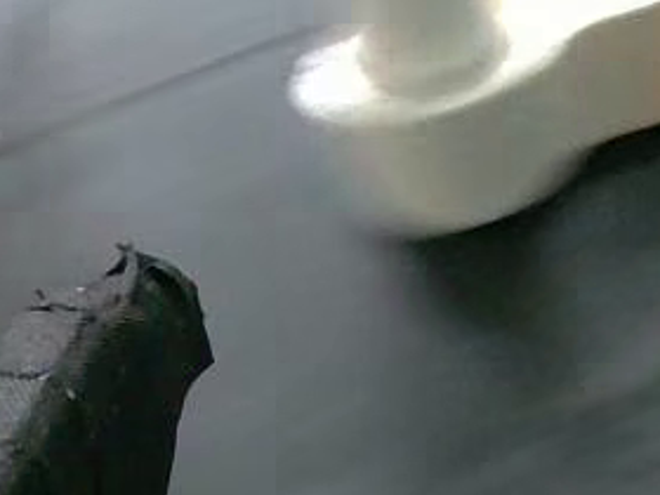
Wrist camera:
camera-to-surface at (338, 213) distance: 242 millimetres
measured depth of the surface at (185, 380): 104 millimetres
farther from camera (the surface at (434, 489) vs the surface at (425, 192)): The surface at (425, 192)
